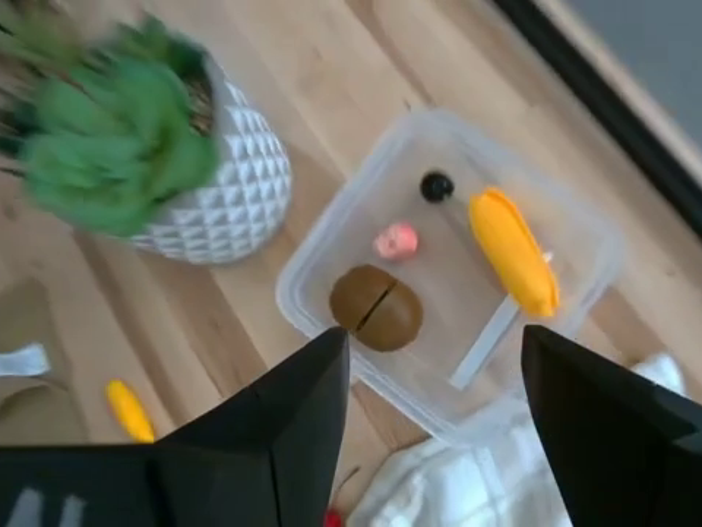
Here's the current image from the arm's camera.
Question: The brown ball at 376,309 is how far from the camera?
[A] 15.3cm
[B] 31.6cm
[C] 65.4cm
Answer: [B]

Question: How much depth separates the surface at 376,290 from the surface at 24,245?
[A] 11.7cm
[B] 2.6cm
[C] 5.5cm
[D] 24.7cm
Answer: [A]

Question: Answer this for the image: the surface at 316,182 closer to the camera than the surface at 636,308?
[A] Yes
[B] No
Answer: [B]

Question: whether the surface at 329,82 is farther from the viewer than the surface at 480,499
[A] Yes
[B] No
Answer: [A]

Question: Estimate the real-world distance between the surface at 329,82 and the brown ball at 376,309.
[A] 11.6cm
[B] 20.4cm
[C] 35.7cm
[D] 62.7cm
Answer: [B]

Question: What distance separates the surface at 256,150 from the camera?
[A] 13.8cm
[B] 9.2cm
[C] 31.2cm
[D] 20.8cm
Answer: [C]

